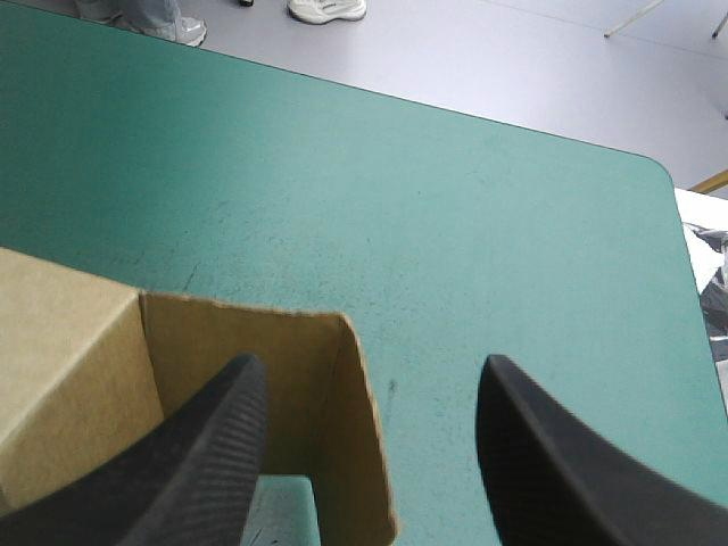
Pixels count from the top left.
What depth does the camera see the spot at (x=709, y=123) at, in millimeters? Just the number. 2193
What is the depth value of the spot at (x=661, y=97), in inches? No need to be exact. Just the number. 88
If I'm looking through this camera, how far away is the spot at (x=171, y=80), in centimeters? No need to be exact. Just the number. 62
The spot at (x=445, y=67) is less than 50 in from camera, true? no
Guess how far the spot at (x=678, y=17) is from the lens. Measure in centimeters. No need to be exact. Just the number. 260
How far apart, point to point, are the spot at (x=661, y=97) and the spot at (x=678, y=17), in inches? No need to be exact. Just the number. 26
